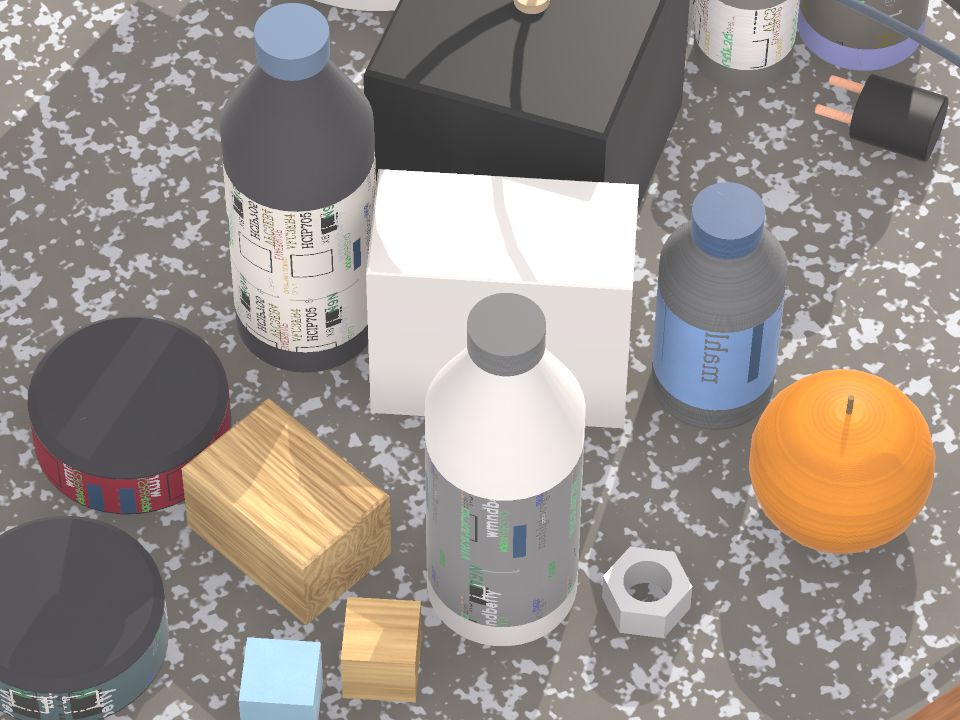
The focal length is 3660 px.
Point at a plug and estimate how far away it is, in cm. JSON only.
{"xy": [892, 115], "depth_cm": 164.8}
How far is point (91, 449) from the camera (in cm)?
152.5
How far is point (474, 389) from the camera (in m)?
1.398
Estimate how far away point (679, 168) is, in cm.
166.1
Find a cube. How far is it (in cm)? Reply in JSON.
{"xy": [381, 649], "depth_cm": 147.4}
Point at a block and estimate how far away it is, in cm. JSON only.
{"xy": [287, 510], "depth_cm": 149.6}
